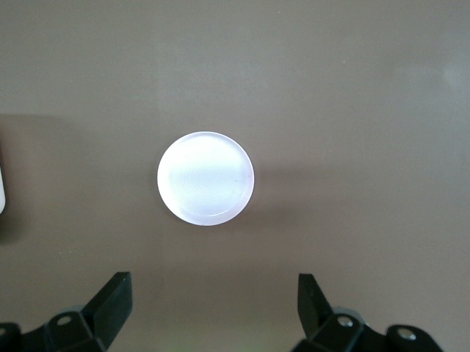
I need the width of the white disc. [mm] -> ~185 millimetres.
